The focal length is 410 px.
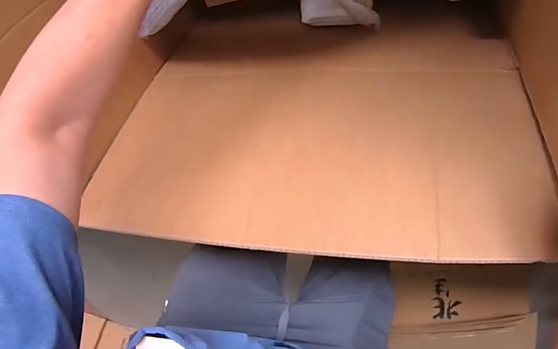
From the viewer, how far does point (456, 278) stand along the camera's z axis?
1486 mm

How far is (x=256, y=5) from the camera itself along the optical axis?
2.769 feet

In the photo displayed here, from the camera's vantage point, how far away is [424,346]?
135.1 cm

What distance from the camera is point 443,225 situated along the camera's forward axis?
16.54 inches

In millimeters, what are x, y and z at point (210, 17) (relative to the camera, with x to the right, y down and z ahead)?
(-156, -356, 861)

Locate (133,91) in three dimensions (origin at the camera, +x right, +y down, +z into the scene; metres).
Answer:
(-0.257, -0.147, 0.674)

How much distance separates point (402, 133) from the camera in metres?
0.526

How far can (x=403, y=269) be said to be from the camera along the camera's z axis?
5.208ft

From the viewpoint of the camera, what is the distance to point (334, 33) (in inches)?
28.32

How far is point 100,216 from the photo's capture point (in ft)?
1.682

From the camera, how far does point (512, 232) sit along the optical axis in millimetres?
392
